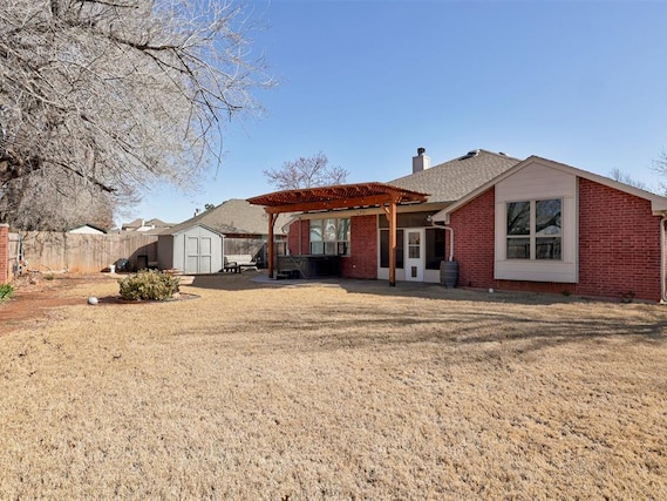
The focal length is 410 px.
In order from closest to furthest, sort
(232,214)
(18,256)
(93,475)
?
(93,475) < (18,256) < (232,214)

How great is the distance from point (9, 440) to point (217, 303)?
22.8 ft

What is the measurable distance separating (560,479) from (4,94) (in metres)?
6.67

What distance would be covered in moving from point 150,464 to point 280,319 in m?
4.92

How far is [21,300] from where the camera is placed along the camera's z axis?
10.1 metres

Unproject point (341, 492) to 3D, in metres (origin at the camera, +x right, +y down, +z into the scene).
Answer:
(0.05, 1.36, 2.30)

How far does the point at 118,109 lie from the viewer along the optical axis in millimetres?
5484

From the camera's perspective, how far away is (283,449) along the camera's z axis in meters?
2.76

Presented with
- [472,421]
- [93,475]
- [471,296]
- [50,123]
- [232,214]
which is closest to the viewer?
[93,475]

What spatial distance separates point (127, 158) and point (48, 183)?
185 inches

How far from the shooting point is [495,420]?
3.19m

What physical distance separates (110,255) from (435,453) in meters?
22.6

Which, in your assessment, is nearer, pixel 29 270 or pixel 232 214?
pixel 29 270

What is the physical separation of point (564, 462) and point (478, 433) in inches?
22.3

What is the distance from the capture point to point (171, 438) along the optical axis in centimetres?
292

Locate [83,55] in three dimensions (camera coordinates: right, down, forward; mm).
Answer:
(-3053, -2380, 5021)

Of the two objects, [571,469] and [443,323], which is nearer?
[571,469]

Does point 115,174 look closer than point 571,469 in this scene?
No

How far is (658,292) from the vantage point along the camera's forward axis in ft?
30.3

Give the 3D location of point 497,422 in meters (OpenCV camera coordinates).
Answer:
(1.27, 1.34, 3.15)

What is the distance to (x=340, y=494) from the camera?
2.28 metres

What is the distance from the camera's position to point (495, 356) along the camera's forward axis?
4.93 metres

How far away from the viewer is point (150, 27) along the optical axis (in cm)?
532
